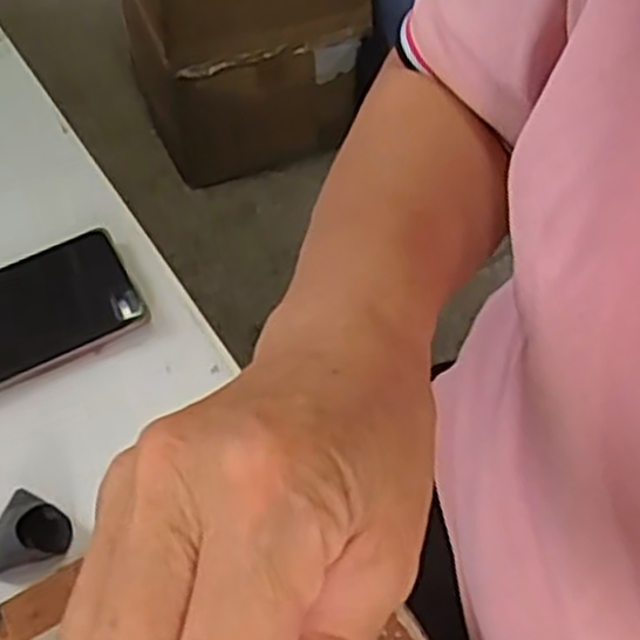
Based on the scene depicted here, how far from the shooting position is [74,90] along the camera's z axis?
164.7 centimetres

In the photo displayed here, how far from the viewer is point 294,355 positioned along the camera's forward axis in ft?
0.707

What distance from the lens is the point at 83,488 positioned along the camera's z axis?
445 millimetres

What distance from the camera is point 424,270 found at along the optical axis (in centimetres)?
27.3

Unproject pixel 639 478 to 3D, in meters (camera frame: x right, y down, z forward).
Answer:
(0.102, 0.051, 0.299)

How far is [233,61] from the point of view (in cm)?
132.4

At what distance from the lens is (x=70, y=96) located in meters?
1.634

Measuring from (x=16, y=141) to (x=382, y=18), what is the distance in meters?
0.933

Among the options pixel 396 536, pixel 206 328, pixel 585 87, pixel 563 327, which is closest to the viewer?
pixel 396 536

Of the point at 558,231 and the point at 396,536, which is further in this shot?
the point at 558,231

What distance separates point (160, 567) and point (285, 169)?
1.415m

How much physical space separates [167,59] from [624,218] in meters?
1.094

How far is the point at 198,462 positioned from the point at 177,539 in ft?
0.050

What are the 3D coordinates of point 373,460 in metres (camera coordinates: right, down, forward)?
(0.010, 0.028, 0.181)

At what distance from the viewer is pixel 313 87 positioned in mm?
1424

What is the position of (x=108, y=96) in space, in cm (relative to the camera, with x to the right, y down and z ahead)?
(-41.6, -44.0, 167.2)

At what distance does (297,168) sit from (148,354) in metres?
1.088

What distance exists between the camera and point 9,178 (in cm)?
54.0

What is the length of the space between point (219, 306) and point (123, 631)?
128.8 cm

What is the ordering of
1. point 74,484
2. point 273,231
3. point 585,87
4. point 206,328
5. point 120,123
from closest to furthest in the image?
point 585,87 → point 74,484 → point 206,328 → point 273,231 → point 120,123

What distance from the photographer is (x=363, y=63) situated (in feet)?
4.665

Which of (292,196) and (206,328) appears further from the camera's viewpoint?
(292,196)

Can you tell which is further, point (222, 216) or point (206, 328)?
point (222, 216)
